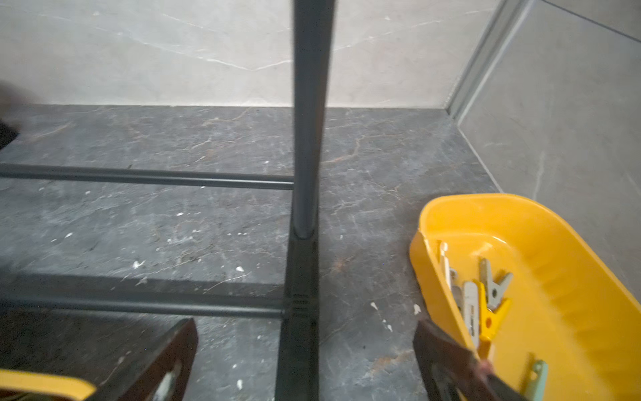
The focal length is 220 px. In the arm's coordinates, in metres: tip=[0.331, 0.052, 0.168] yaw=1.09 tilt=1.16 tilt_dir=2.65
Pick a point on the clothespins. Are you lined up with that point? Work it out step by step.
Clothespins: pixel (485, 301)
Where the gripper would land if it went straight down: (306, 365)
Gap right in the image ~ 0.192 m
Gap up in the image ~ 0.056 m
Image right, in the arm's axes = (cos(yaw), sin(yaw)) = (cos(1.09), sin(1.09)) = (0.462, 0.887)
Image up, in the arm's axes = (-sin(yaw), cos(yaw)) = (-0.887, 0.462)
Move = gap right * image right + gap up * image up = 0.192 * (0.462, 0.887) + 0.056 * (-0.887, 0.462) = (0.039, 0.196) m
Target = tip + move = (0.331, 0.052) + (0.039, 0.196) = (0.370, 0.248) m
Distance to move = sqrt(0.039**2 + 0.196**2) = 0.200 m
Lined up (within 0.02 m)? 0.200 >= 0.02, so no
